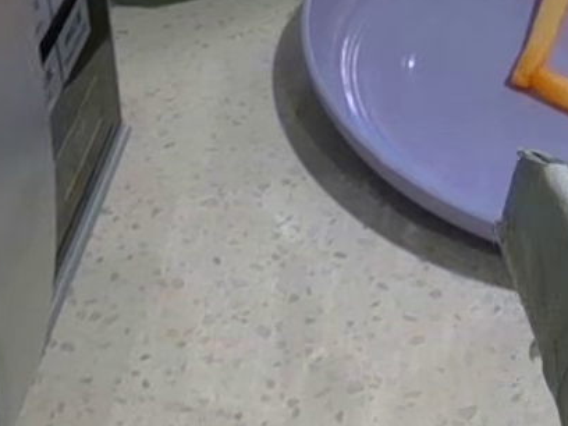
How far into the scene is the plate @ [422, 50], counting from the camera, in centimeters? 34.7 cm
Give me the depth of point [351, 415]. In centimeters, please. 25.8 cm
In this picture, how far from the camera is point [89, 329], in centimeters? 27.3 cm
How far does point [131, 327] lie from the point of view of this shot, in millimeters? 275 mm
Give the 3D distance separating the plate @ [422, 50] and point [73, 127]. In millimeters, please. 161 mm
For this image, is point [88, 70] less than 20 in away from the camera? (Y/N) Y
